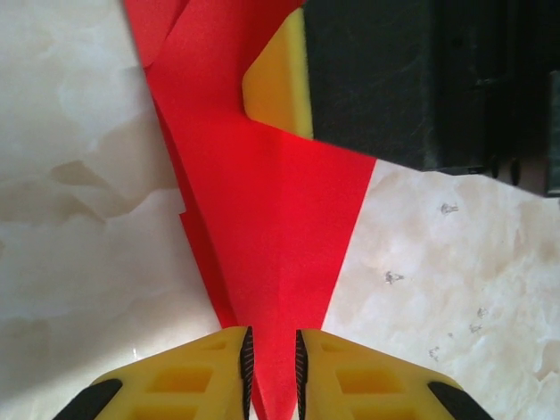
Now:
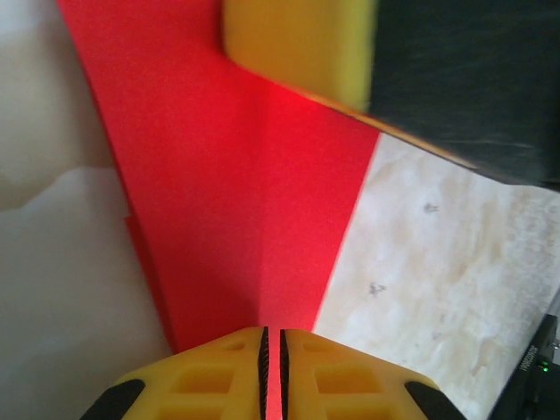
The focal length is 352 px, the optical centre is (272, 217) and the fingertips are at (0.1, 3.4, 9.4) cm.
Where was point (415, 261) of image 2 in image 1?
[435, 255]
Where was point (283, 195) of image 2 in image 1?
[297, 204]
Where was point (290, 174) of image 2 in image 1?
[301, 189]
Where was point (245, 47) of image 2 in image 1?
[254, 109]
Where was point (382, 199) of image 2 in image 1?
[389, 202]
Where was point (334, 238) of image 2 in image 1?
[343, 233]
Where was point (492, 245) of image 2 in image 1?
[541, 244]
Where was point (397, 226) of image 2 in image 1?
[410, 224]
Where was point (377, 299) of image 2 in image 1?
[395, 286]
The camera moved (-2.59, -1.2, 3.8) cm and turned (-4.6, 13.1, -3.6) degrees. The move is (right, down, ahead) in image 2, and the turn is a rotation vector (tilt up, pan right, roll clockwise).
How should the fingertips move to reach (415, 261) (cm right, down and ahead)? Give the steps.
In image 1: (435, 255)
Lens distortion: small
Corrected for the turn = (435, 255) rotated by (4.6, -13.1, 3.6) degrees = (343, 232)
Disparity in x = 343 − 415 = -72 px
Pixels from centre = 343 − 272 = 71 px
Depth = (focal length × move right − pixels from centre × move ahead) ÷ disparity = (352 × (-2.59) − 71 × 3.8) ÷ (-72) = (-911.68 − 269.8) ÷ (-72) = -1181.48 ÷ (-72) = 16.4 cm
Right of the camera = (x − centre x) × depth ÷ focal length = (415 − 272) × 16.4 ÷ 352 = 6.7 cm
Down from the camera = (y − centre y) × depth ÷ focal length = (261 − 217) × 16.4 ÷ 352 = 2.0 cm
From the fingertips = (right, down, depth) − fingertips = (6.7, 2.0, 16.4) − (0.1, 3.4, 9.4) = (6.6, -1.4, 7.0) cm
Between the fingers? no
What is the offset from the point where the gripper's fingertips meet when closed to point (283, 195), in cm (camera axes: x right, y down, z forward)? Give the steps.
In image 1: (297, 204)
Lens distortion: small
Corrected for the turn = (297, 204) rotated by (4.6, -13.1, 3.6) degrees = (218, 174)
Disparity in x = 218 − 283 = -65 px
Pixels from centre = 218 − 272 = -54 px
Depth = (focal length × move right − pixels from centre × move ahead) ÷ disparity = (352 × (-2.59) − (-54) × 3.8) ÷ (-65) = (-911.68 − (-205.2)) ÷ (-65) = -706.48 ÷ (-65) = 10.9 cm
Right of the camera = (x − centre x) × depth ÷ focal length = (283 − 272) × 10.9 ÷ 352 = 0.3 cm
Down from the camera = (y − centre y) × depth ÷ focal length = (195 − 217) × 10.9 ÷ 352 = -0.7 cm
From the fingertips = (right, down, depth) − fingertips = (0.3, -0.7, 10.9) − (0.1, 3.4, 9.4) = (0.2, -4.1, 1.5) cm
Between the fingers? no
